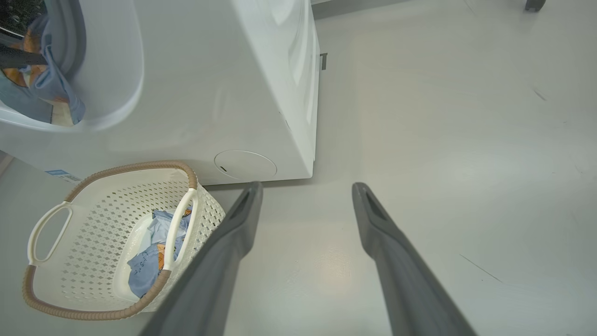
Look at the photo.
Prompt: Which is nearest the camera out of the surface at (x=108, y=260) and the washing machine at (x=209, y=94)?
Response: the washing machine at (x=209, y=94)

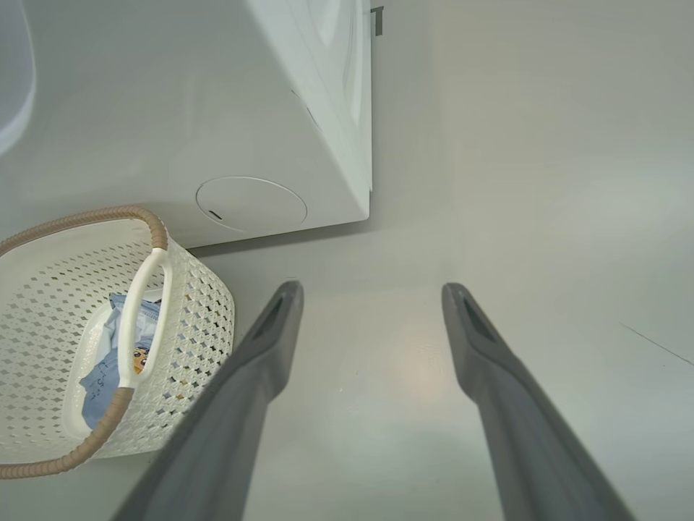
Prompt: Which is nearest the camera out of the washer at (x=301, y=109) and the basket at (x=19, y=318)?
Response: the washer

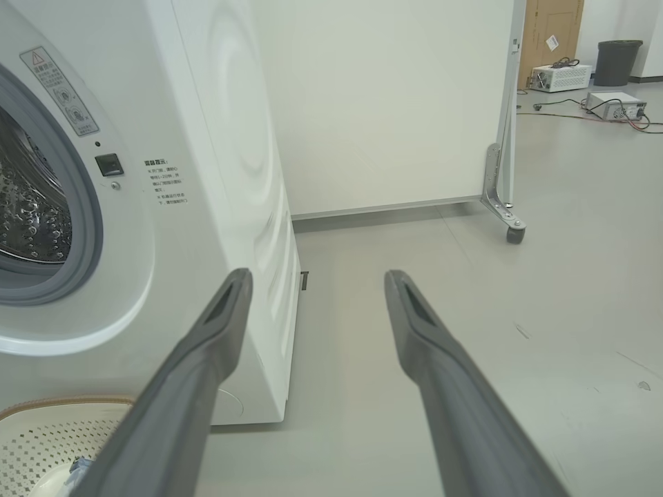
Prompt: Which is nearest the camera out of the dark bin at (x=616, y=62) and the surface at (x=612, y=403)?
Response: the surface at (x=612, y=403)

